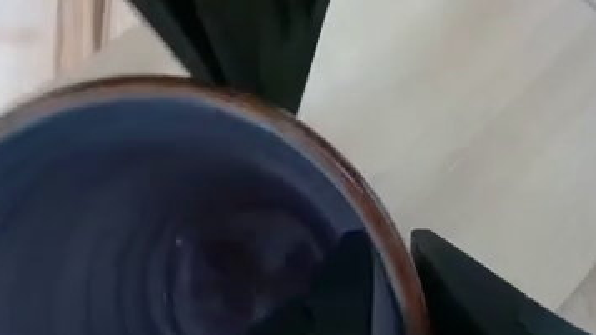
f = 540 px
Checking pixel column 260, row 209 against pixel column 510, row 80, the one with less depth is pixel column 260, row 209.
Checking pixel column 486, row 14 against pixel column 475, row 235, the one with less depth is pixel column 475, row 235.
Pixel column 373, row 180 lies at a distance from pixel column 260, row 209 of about 7.3 cm.
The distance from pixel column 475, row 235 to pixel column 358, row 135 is 6.0 cm.
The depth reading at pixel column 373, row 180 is 20.8 cm.
